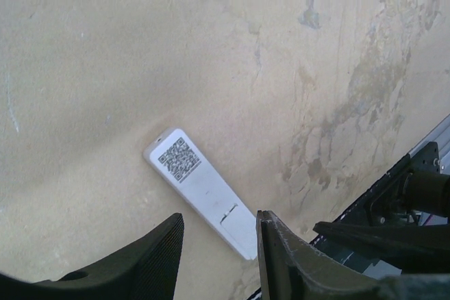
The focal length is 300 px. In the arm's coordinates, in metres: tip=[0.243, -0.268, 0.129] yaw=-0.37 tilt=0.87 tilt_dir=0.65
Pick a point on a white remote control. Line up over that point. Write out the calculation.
White remote control: pixel (173, 154)
Where the gripper would land: (153, 179)
Offset right in the picture ≈ 0.011 m
Offset up in the picture ≈ 0.022 m
Picture right, in the arm's axes = (cos(yaw), sin(yaw)) = (cos(-0.37), sin(-0.37)) = (0.932, -0.362)
Picture up, in the arm's axes = (-sin(yaw), cos(yaw)) = (0.362, 0.932)
Move = offset right × picture right + offset up × picture up = 0.011 × (0.932, -0.362) + 0.022 × (0.362, 0.932) = (0.018, 0.017) m
Goal = tip + move = (0.243, -0.268) + (0.018, 0.017) = (0.261, -0.251) m
Length of the move = √(0.018² + 0.017²) = 0.025 m
Lined up before moving (within 0.02 m)? 0.025 ≥ 0.02, so no
